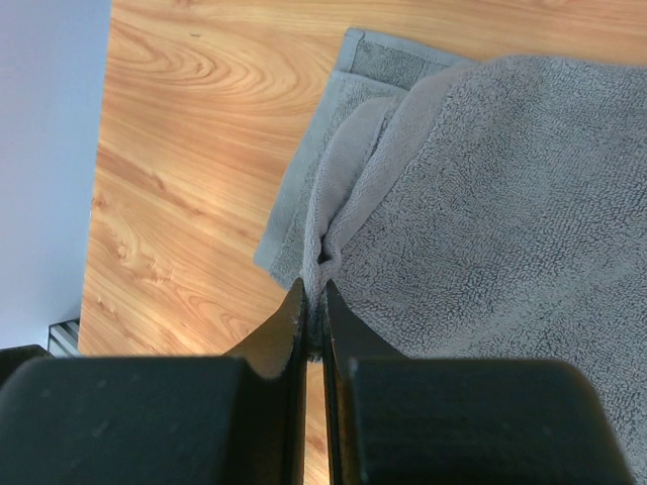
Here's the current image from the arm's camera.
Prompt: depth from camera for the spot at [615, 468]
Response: about 2.9 centimeters

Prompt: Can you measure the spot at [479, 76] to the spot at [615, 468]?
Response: about 21.4 centimeters

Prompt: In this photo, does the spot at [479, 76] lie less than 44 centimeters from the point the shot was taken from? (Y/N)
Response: Y

